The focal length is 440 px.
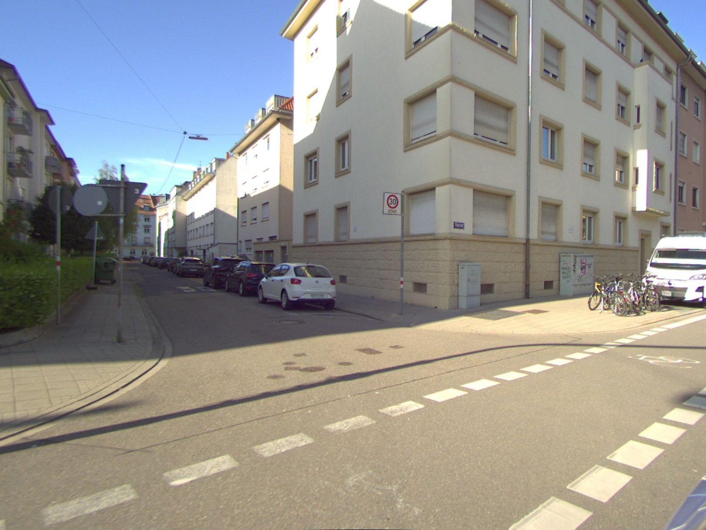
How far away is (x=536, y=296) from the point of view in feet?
52.2

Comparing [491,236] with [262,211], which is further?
[262,211]

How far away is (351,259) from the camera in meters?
18.8

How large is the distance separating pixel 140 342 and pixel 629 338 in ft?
30.6

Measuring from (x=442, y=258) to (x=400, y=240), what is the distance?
7.84ft

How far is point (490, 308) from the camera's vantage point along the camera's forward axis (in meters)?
12.7

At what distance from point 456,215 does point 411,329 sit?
4895 millimetres

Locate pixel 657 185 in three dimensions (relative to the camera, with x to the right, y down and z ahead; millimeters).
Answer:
(16047, -4033, 22652)

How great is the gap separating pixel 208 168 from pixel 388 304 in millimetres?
55361

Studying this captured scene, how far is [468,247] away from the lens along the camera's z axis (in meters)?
13.7

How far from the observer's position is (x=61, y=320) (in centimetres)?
1009

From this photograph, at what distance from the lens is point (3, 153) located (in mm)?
27154

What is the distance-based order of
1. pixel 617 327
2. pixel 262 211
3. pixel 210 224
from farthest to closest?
pixel 210 224 → pixel 262 211 → pixel 617 327

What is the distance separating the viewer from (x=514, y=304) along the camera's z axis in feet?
44.1

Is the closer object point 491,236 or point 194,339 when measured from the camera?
point 194,339

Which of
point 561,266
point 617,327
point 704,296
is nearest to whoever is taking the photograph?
point 617,327

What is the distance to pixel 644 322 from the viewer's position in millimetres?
10502

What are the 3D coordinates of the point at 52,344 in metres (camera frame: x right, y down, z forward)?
(-5.13, 1.31, 7.65)

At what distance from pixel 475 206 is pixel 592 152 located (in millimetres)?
9197

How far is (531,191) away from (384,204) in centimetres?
694

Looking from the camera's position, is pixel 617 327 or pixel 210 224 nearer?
pixel 617 327

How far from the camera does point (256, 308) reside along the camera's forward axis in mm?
13392

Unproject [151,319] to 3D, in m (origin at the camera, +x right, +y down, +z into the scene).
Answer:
(-5.32, 1.38, 11.73)
